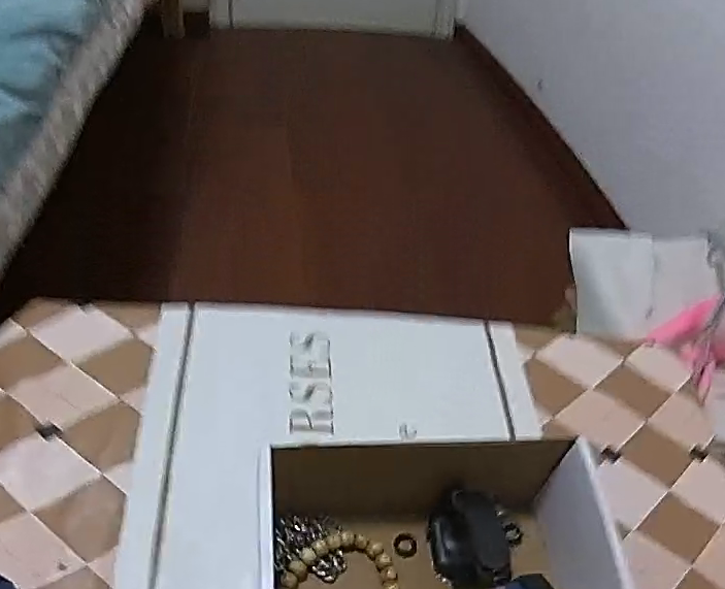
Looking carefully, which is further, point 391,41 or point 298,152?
point 391,41

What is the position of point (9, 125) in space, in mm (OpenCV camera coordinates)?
(-334, -180, 538)

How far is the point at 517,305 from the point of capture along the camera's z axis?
1.23m

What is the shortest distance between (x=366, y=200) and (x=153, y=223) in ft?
1.54

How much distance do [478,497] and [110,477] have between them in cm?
21.6

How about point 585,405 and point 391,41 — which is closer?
point 585,405

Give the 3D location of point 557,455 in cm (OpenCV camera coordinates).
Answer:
(11.3, 8.7, 34.0)

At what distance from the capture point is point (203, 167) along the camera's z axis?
144.3 cm

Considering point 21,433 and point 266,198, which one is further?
point 266,198

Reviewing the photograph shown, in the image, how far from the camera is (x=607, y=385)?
467mm

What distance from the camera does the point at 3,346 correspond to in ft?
1.35

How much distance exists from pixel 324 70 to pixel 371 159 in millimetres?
580

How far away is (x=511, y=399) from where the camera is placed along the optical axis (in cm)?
44.1

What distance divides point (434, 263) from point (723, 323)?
597 mm

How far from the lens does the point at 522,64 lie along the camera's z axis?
1866mm

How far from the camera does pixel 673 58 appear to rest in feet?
3.69

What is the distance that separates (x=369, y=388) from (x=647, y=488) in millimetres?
212

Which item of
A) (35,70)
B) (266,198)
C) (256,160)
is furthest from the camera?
(256,160)

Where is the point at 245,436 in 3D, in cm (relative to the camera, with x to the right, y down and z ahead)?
(-7.3, 8.9, 38.5)

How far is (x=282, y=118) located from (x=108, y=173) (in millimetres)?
506

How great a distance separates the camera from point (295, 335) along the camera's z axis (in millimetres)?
457

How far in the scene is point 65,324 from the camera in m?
0.43

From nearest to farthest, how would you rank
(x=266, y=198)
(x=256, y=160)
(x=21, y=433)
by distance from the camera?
(x=21, y=433) < (x=266, y=198) < (x=256, y=160)
